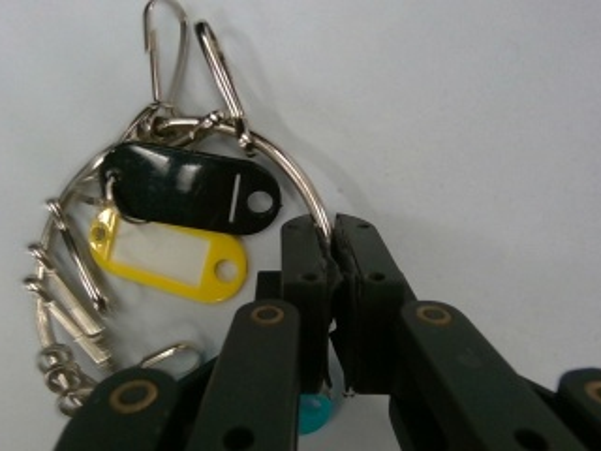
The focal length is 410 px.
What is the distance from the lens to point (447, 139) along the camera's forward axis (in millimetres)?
110

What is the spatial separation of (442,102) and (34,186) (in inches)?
4.96

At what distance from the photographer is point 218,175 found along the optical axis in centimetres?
11.1

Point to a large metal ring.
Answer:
[307, 188]

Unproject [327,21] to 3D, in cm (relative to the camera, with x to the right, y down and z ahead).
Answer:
(0.7, -5.6, 11.2)

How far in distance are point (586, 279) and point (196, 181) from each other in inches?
4.19

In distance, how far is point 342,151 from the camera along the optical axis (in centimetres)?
11.4

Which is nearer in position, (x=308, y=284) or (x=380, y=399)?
(x=308, y=284)

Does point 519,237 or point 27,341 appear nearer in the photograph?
point 519,237

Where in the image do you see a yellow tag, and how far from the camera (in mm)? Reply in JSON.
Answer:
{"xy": [166, 256], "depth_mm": 122}

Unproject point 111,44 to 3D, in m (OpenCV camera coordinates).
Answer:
(-0.057, -0.055, 0.121)

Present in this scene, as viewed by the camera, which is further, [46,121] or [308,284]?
[46,121]

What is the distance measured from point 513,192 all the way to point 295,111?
0.205ft

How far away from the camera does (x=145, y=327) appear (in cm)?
12.5

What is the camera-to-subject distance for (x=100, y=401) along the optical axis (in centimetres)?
5.3

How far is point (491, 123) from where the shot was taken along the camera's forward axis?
0.354 ft

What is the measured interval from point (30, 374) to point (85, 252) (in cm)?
4.8

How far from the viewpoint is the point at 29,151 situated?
0.13 meters

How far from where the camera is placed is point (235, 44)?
0.380 ft

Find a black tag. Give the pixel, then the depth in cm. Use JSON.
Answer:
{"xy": [184, 188], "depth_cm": 11.2}
